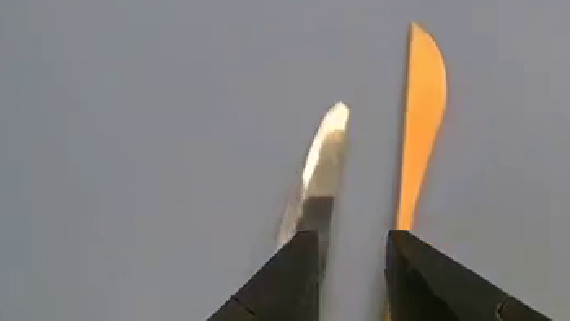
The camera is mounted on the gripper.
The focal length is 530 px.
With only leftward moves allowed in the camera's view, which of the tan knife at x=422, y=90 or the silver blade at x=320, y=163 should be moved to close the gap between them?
The tan knife
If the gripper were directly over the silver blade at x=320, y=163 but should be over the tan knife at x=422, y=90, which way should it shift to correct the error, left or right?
Right
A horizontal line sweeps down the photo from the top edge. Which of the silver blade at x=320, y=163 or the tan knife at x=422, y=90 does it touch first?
The tan knife
